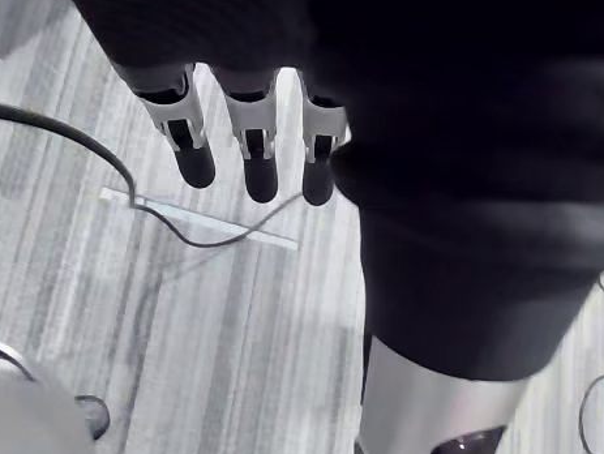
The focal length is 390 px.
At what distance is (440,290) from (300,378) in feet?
2.193

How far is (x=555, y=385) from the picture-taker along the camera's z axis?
0.958 meters

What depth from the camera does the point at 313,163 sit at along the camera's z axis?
15.8 cm

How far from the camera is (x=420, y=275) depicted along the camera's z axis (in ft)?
0.205

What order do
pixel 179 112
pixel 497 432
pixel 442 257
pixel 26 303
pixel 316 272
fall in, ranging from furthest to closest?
pixel 316 272, pixel 26 303, pixel 179 112, pixel 497 432, pixel 442 257

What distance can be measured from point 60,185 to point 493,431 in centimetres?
63.4

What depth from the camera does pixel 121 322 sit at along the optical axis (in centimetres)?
58.1

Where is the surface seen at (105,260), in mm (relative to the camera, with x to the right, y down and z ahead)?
(-280, 49, 586)

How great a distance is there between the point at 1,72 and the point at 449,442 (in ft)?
2.314

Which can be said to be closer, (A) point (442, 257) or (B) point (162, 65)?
(A) point (442, 257)

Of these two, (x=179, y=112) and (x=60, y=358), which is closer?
(x=179, y=112)

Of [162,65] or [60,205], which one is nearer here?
[162,65]

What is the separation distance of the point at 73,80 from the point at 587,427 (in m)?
1.405

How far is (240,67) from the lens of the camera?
8.1cm

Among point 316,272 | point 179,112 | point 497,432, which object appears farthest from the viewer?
point 316,272

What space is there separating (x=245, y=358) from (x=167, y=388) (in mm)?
123

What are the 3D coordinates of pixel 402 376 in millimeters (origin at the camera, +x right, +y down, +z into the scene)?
(19, 28, 70)

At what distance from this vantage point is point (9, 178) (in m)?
0.558

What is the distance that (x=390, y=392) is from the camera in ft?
0.239

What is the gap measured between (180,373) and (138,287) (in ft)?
0.475

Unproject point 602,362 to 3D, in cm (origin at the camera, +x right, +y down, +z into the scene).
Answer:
(88.2, 39.6, 105.8)

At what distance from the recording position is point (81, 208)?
587 mm

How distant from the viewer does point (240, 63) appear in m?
0.079
